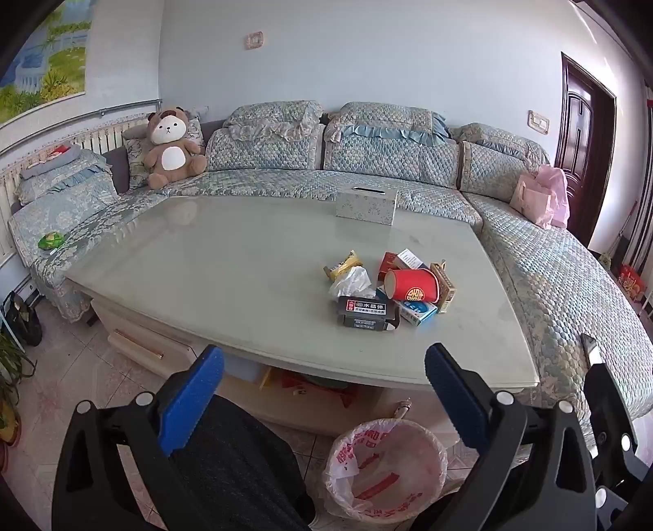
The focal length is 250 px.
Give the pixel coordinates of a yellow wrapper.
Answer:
(343,264)

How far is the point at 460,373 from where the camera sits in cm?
8.0

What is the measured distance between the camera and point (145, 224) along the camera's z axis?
2.629 feet

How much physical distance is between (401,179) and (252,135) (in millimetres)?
1115

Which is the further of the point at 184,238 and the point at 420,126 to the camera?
the point at 420,126

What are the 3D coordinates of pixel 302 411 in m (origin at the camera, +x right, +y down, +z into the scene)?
(-0.061, 0.388, 0.639)

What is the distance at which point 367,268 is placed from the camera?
57.1cm

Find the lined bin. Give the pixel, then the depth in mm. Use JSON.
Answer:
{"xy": [386, 470], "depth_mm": 547}

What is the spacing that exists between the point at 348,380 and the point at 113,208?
1.758 m

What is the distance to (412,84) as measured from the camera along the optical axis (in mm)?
1419

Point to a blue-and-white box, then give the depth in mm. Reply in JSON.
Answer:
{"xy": [418, 311], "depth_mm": 423}

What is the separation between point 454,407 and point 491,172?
1792mm

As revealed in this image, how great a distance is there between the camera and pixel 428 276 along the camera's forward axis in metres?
0.437

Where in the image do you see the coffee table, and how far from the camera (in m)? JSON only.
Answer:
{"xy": [229, 278], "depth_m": 0.535}

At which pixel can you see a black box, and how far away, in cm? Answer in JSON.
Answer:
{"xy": [368, 313], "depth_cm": 41.9}

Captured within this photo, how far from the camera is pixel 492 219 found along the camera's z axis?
1.034 m

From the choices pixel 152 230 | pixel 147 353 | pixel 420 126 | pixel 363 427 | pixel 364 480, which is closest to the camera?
pixel 363 427

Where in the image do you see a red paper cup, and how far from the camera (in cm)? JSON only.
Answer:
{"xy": [412, 285], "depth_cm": 42.1}

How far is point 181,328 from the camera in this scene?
0.414 metres

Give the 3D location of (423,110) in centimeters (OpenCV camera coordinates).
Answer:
(71.8, -118.7, 141.6)

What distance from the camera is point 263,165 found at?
5.399ft

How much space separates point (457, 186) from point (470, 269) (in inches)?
45.19
